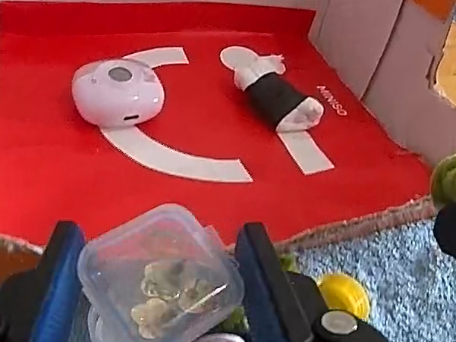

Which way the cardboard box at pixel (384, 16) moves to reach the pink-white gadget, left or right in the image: left.
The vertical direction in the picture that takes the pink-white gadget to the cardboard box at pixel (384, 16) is up.
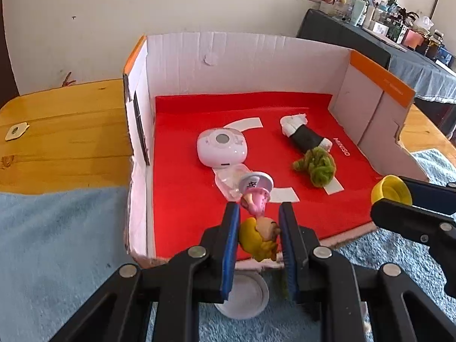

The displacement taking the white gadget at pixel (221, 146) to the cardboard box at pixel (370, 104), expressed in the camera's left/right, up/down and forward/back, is 184mm to the right, 57mm up and 54mm forward.
